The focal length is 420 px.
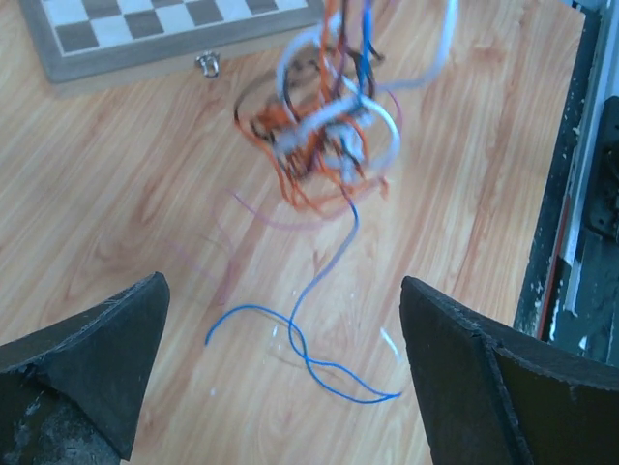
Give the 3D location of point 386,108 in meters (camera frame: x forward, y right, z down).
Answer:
(0.465, 0.084, -0.136)

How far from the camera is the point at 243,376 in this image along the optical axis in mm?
339

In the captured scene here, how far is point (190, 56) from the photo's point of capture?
1.317ft

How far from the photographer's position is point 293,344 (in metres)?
0.36

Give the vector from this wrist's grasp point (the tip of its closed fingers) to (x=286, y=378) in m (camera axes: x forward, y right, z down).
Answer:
(0.199, -0.009, 0.103)

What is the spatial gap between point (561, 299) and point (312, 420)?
0.29m

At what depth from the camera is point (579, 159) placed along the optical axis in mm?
513

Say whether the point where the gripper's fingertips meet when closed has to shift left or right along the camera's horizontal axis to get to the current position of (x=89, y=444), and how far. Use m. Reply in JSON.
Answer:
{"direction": "left", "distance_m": 0.038}

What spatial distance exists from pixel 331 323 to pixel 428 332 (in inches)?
10.18

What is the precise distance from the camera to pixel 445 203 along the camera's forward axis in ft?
1.46

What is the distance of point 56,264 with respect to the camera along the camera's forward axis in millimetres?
327

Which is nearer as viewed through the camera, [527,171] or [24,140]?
[24,140]

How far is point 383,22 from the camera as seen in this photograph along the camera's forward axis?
1.654 ft

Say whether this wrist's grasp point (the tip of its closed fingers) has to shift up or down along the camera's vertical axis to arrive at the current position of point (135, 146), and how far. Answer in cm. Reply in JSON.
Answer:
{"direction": "up", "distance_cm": 9.8}

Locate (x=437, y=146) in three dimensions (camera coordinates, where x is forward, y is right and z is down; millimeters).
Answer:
(465, 139, -94)

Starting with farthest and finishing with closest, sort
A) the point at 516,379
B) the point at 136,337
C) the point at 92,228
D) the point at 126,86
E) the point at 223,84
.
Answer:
the point at 223,84 > the point at 126,86 > the point at 92,228 > the point at 136,337 > the point at 516,379

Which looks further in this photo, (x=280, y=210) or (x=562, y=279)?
(x=562, y=279)

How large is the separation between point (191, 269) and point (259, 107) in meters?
0.18

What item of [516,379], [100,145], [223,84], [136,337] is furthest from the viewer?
[223,84]

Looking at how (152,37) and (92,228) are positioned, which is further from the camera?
(152,37)

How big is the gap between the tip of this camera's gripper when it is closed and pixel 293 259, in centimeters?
23.3

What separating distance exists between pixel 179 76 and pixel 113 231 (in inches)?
6.73

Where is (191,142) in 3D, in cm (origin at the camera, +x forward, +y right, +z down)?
(39.1, -11.3, -8.5)

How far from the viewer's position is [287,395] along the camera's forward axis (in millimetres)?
344

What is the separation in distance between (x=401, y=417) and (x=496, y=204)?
24.5 cm

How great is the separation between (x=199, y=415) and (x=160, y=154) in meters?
0.23

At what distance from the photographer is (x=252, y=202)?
1.277ft
